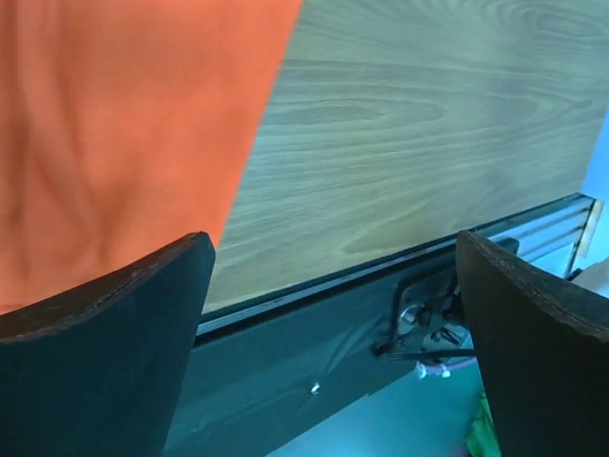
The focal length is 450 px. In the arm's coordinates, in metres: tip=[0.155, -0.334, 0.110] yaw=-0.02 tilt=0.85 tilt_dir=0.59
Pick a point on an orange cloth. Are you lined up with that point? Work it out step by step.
Orange cloth: pixel (136, 27)
Spot straight below the gripper: (196, 163)
Gap right in the image ~ -0.015 m
Gap up in the image ~ 0.064 m
Image right, in the arm's axes = (cos(yaw), sin(yaw)) = (cos(-0.02), sin(-0.02)) = (1.000, -0.020)
Image up, in the arm's axes = (-sin(yaw), cos(yaw)) = (0.020, 1.000)
Move = gap right * image right + gap up * image up = -0.015 * (1.000, -0.020) + 0.064 * (0.020, 1.000) = (-0.014, 0.064) m
Goal = tip + move = (0.155, -0.334) + (-0.014, 0.064) = (0.141, -0.270) m
Length of the move = sqrt((-0.014)**2 + 0.064**2) = 0.066 m
Lined up (within 0.02 m)? 0.066 >= 0.02, so no
